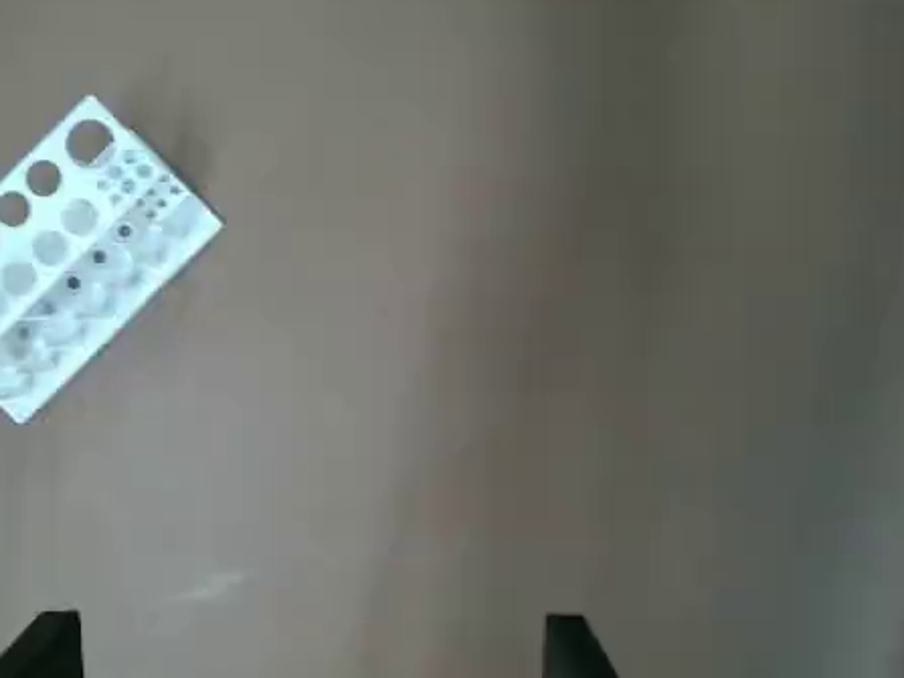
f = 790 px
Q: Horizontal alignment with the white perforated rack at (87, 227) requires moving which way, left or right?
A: To grasp the white perforated rack at (87, 227), the jaws have to slide left.
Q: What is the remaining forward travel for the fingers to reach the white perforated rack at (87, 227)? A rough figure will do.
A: The approach-axis offset between the TCP and the white perforated rack at (87, 227) is 35 cm.
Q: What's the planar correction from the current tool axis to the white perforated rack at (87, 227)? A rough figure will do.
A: Aligning the claw with the white perforated rack at (87, 227) in the gripper frame takes 17 cm left and 10 cm up.
